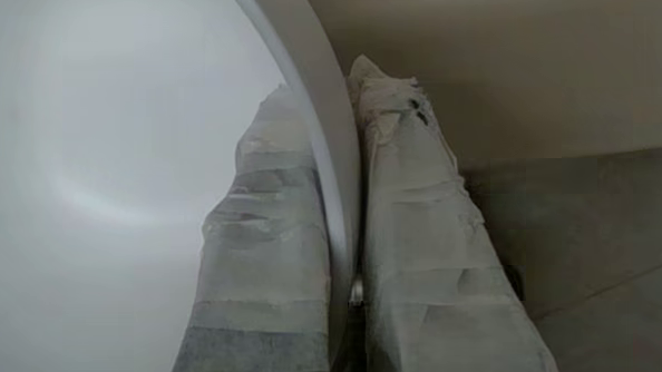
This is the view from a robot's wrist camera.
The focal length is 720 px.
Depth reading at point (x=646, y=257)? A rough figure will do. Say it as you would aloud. one thousand one hundred twenty-three millimetres
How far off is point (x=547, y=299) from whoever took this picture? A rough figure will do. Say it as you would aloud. one thousand one hundred ninety-one millimetres
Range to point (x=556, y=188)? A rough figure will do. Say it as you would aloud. one thousand one hundred millimetres
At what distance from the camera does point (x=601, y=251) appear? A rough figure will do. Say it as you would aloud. one thousand one hundred thirty-five millimetres
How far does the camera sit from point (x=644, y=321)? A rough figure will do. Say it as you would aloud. one thousand one hundred seventy-two millimetres
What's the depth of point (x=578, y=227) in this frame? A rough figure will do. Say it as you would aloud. one thousand one hundred twenty-four millimetres
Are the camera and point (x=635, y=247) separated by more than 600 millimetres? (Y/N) Y
